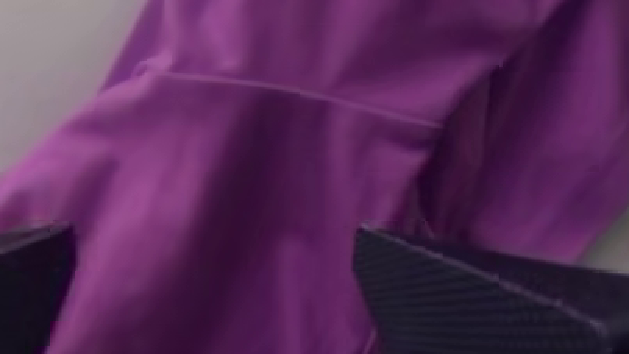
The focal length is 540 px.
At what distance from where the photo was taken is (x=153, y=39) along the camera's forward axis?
0.607 feet

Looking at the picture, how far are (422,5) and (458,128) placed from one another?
0.132 feet

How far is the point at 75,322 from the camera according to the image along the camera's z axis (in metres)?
0.175

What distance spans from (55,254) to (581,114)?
0.546 feet

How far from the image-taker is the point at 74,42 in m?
0.206

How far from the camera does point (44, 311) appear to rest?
92mm

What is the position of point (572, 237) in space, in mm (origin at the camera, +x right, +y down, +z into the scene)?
(93, 24, 177)

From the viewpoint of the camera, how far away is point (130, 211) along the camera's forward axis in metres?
0.173

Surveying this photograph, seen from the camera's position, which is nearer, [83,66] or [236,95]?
[236,95]

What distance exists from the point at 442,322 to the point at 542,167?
0.112 meters

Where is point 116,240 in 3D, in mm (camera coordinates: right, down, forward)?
(-66, 23, 173)

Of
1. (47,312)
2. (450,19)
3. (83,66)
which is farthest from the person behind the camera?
(83,66)

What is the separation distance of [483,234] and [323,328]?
2.48 inches

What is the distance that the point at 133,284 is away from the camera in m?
0.173

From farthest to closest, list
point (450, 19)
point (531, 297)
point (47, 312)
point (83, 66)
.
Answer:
1. point (83, 66)
2. point (450, 19)
3. point (47, 312)
4. point (531, 297)

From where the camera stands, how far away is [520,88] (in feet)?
0.573

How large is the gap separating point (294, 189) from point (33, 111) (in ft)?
0.400

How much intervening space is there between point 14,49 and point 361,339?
0.625 ft

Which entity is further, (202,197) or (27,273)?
(202,197)

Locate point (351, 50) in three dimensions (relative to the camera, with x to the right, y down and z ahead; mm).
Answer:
(12, -38, 159)

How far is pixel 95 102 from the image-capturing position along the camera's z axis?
177 mm

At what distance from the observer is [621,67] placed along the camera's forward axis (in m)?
0.167

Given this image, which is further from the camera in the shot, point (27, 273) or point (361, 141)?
point (361, 141)
